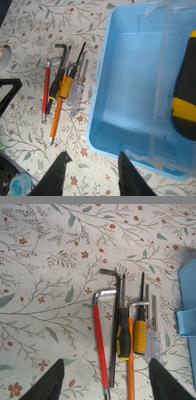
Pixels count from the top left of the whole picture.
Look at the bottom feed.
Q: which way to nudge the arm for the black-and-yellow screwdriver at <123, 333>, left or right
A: For the black-and-yellow screwdriver at <123, 333>, it's right.
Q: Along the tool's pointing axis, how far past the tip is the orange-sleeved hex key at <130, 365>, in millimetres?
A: It's 63 millimetres.
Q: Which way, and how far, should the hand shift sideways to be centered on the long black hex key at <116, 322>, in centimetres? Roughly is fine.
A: Roughly 2 centimetres to the right.
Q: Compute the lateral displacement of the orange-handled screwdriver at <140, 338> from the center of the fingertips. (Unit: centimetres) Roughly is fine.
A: For the orange-handled screwdriver at <140, 338>: 6 centimetres to the right.
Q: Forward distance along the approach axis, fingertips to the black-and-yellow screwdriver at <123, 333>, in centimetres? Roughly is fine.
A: Roughly 8 centimetres ahead of the tips.
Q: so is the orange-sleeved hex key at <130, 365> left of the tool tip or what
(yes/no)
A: No
